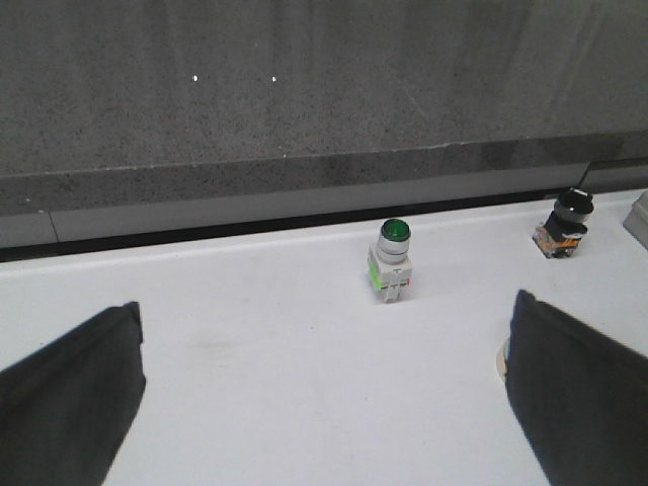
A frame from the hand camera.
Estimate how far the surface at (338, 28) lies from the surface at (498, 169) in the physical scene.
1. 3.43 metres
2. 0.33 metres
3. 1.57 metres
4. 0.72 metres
2. 0.33 metres
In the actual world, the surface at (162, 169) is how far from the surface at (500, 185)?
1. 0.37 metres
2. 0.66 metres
1. 0.37 metres
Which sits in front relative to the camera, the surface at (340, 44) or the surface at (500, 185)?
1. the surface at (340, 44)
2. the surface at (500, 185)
2. the surface at (500, 185)
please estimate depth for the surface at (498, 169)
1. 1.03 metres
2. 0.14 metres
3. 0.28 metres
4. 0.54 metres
4. 0.54 metres
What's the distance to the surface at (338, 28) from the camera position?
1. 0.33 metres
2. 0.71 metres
2. 0.71 metres
